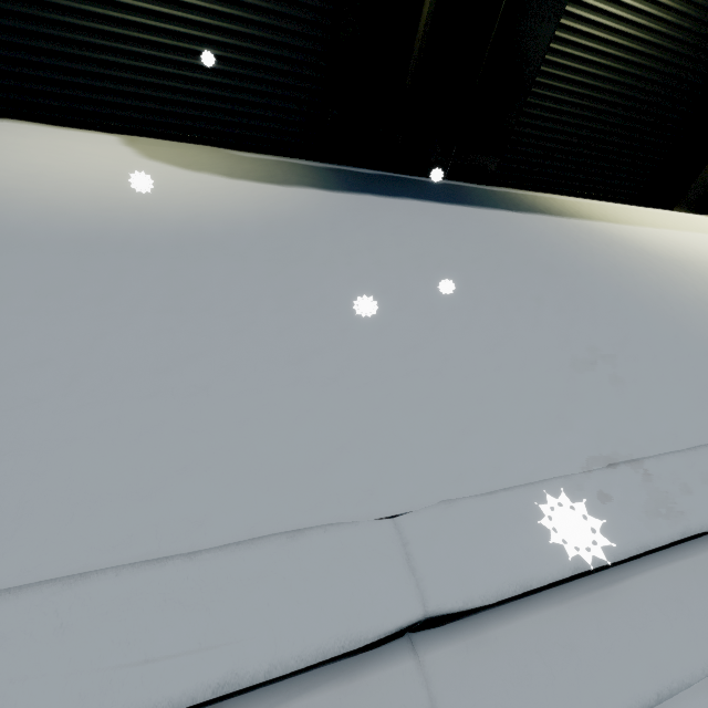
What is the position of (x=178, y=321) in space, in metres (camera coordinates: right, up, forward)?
(-0.98, 0.18, 1.99)

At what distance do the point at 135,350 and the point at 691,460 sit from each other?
2.95 m

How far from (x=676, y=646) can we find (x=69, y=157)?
216 inches

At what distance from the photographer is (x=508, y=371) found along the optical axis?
2.22m

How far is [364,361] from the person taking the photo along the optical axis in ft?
6.66

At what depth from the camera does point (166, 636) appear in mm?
969

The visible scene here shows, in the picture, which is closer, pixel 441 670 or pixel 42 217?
pixel 441 670

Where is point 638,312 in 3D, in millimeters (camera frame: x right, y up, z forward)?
(2653, 386, 3297)

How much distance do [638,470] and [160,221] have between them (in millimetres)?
3541

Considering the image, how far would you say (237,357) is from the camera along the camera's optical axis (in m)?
1.86

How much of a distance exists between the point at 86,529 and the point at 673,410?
3.10 meters

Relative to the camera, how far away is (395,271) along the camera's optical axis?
9.68ft

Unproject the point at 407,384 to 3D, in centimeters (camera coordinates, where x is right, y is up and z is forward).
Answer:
(30, -17, 196)

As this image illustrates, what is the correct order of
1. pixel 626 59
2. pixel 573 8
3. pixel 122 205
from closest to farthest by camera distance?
pixel 122 205, pixel 573 8, pixel 626 59

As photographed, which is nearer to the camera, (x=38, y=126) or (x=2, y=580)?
(x=2, y=580)

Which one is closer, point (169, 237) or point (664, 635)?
point (664, 635)

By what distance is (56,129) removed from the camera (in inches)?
156

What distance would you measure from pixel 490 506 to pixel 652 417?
1.43 m

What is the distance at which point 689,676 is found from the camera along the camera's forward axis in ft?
4.41

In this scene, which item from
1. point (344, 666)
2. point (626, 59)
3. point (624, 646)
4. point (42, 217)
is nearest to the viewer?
point (344, 666)

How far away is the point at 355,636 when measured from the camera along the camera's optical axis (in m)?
1.07

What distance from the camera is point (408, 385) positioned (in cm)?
195

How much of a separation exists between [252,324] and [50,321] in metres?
0.99
